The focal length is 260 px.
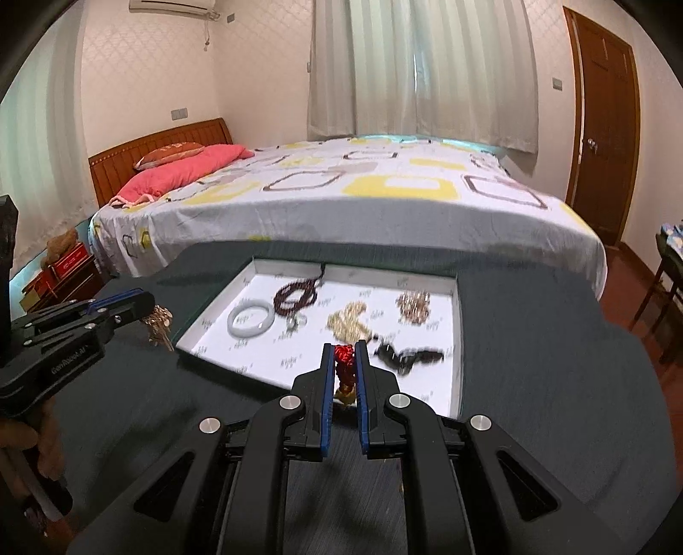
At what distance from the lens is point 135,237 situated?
767 millimetres

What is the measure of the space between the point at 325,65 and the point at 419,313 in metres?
1.881

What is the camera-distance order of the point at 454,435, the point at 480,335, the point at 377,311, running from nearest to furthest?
the point at 454,435 → the point at 480,335 → the point at 377,311

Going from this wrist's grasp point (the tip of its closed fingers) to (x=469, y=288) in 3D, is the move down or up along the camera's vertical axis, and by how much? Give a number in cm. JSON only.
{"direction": "up", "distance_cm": 3.3}

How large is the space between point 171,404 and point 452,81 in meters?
1.943

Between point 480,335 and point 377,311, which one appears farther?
point 377,311

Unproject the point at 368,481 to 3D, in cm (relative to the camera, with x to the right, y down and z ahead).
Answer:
(1.9, 16.0, 17.2)

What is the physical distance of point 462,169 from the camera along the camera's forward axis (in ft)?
2.486

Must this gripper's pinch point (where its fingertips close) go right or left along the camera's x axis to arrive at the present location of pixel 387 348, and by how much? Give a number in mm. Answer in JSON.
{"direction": "right", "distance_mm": 44}

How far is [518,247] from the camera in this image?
43.5 cm

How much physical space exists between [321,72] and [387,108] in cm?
55.0

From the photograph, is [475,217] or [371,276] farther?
[475,217]

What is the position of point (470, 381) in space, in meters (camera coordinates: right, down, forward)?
(0.132, 0.099, 0.241)

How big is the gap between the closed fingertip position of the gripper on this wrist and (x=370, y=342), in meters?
0.171

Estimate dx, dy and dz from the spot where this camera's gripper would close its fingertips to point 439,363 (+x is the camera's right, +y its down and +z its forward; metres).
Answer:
(0.101, 0.046, 0.131)

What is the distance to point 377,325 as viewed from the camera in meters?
0.316

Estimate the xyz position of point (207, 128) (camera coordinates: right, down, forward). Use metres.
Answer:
(-1.131, -1.306, 1.652)

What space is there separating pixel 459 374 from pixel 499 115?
179.6 centimetres

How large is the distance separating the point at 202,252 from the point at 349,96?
5.136 ft

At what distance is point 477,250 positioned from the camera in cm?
46.5

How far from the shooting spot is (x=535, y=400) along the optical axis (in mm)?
203

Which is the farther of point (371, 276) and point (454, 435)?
point (371, 276)

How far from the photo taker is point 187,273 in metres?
0.485

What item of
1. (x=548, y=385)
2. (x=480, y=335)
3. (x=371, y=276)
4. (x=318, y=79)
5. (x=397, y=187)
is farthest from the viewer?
(x=318, y=79)

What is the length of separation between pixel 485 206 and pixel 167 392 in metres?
0.595

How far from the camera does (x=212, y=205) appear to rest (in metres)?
0.635

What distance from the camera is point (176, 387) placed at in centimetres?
25.2
